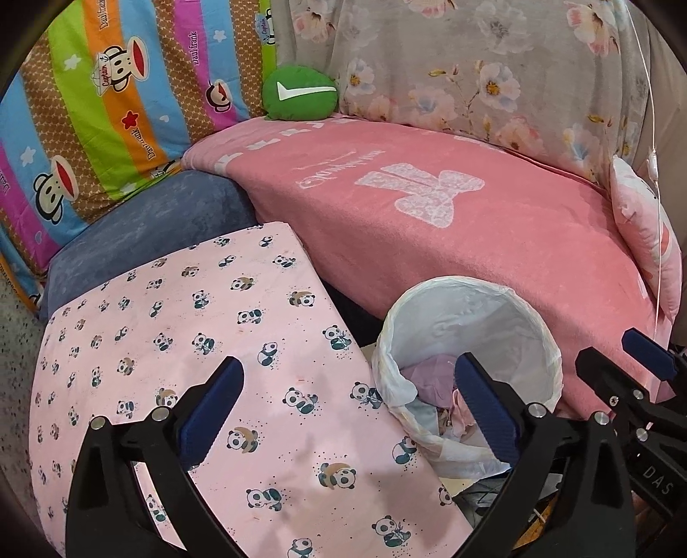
<question>What's the 3D distance the green cushion near 301,92 to the trash near 430,378? I need it in m. Format: JSON</question>
<answer>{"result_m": 1.193}</answer>
<question>Depth estimate for the pink blanket near 494,223, please. I need it in m. Format: JSON</question>
<answer>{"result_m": 0.418}</answer>
<question>How much distance lies between the pink blanket near 494,223 and the bin near 472,286, point to point? I need it in m. Format: JSON</question>
<answer>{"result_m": 0.153}</answer>
<question>What's the z-distance of the panda-print cloth near 193,344 from the camera? I need it in m. Format: JSON</question>
<answer>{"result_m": 0.300}</answer>
<question>How far off is the point at 401,354 from the panda-print cloth near 193,344? I need it in m. Format: JSON</question>
<answer>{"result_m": 0.320}</answer>
<question>Find the distance between the trash near 430,378 and the camera. I need it in m. Format: JSON</question>
<answer>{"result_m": 0.387}</answer>
<question>Has the bin near 472,286 got more than 0.58 metres of space between it and the camera? Format: JSON</question>
<answer>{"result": false}</answer>
